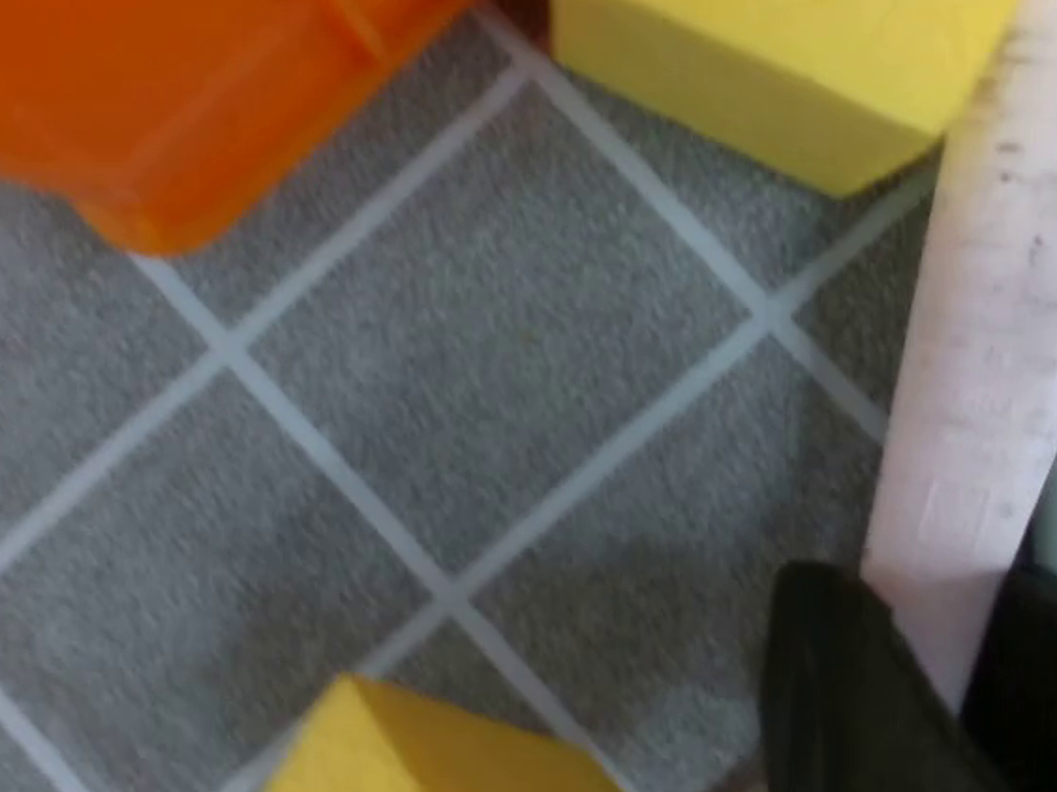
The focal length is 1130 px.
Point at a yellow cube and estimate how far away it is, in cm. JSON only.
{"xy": [817, 34], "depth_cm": 9.5}
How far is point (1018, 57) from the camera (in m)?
0.103
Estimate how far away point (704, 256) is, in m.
0.128
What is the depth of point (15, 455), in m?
0.136
